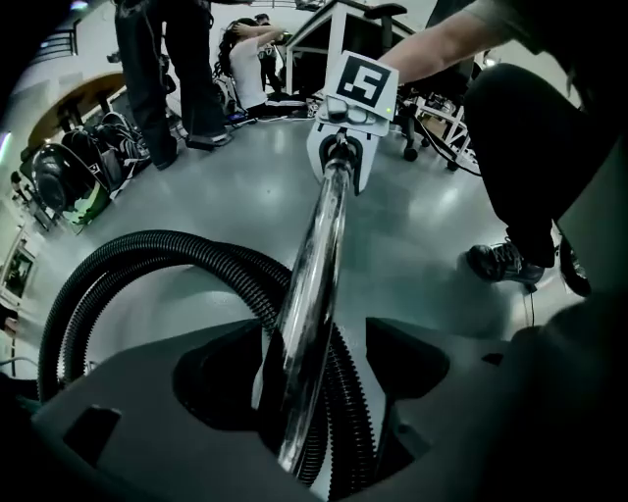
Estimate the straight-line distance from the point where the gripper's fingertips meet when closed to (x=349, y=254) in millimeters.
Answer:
158

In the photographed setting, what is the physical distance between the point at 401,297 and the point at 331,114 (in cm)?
28.3

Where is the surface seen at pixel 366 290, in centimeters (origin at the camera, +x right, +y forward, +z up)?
(8.1, 21.6, -6.5)

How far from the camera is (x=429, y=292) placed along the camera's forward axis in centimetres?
21.8

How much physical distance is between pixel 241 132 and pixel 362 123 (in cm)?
83.0

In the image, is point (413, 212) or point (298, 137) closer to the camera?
point (413, 212)

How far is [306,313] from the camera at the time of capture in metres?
0.10

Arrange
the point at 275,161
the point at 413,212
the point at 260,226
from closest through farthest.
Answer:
the point at 260,226, the point at 413,212, the point at 275,161

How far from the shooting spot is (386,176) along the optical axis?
432 millimetres

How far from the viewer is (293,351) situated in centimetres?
8.3

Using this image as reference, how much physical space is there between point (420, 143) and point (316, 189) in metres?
1.20

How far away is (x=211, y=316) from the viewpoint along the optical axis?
17.4 centimetres

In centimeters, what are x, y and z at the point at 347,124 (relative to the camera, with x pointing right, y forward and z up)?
(4.8, 16.9, 17.6)

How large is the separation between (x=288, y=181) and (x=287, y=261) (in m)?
0.23

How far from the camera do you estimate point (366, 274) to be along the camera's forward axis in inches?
9.15

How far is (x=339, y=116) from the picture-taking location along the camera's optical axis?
14.9 cm

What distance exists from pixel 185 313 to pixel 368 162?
0.36 meters

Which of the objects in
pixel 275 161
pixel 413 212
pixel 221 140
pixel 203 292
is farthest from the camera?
pixel 221 140

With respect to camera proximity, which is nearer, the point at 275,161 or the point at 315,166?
the point at 315,166

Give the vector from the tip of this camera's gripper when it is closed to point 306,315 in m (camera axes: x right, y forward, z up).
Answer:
(-0.013, -0.013, 0.008)

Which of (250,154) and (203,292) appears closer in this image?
(203,292)

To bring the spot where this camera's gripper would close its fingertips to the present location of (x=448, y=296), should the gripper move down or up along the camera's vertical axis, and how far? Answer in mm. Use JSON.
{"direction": "down", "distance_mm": 37}

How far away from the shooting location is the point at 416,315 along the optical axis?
0.641 ft

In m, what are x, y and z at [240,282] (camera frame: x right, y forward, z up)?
(-0.085, 0.160, -0.040)

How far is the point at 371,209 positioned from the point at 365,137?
0.17 metres

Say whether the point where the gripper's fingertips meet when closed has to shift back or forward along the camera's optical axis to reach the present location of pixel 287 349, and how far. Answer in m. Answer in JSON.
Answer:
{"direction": "back", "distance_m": 0.026}

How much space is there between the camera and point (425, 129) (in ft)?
1.92
